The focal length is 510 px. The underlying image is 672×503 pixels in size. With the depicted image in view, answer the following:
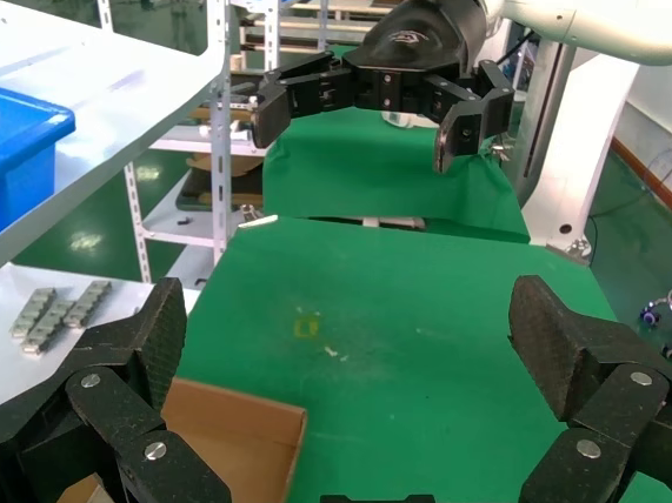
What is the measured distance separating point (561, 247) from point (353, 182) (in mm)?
1030

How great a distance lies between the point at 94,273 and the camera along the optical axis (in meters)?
2.066

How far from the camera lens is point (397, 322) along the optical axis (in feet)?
2.333

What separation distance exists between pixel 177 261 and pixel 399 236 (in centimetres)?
145.0

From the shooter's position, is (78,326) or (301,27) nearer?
(78,326)

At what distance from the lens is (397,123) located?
143.8 cm

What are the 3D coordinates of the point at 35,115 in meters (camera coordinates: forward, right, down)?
(0.365, -0.221, -0.100)

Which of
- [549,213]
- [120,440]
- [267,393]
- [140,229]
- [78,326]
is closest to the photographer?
[120,440]

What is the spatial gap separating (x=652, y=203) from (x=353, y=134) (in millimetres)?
2544

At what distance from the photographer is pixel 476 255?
34.27 inches

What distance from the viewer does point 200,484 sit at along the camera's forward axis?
0.251ft

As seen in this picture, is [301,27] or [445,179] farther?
[301,27]

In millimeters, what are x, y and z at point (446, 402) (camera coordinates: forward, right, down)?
(598, 128, 176)

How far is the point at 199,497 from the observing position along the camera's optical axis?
0.244 ft

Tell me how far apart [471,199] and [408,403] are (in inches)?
37.02

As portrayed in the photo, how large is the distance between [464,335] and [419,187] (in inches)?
31.66

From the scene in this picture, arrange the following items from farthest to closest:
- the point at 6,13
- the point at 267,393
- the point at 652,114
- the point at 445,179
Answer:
the point at 652,114 → the point at 445,179 → the point at 6,13 → the point at 267,393

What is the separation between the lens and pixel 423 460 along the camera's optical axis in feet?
1.744

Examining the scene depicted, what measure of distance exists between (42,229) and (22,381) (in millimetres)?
472

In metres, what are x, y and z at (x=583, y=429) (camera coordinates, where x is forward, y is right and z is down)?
(0.088, 0.042, 0.030)

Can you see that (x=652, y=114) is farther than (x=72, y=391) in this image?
Yes

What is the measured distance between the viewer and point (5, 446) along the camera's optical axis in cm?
8.6

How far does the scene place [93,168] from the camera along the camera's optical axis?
1.347 feet
